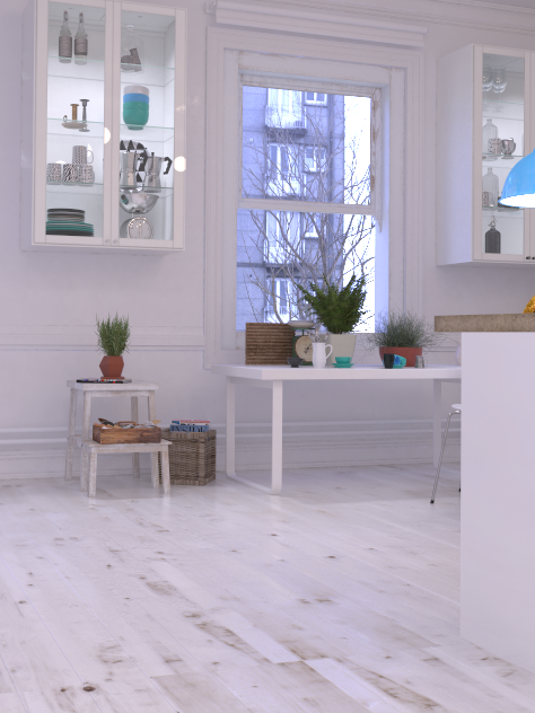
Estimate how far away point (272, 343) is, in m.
5.62
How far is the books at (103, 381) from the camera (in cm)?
516.0
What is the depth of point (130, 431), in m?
4.90
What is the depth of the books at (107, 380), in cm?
516.0
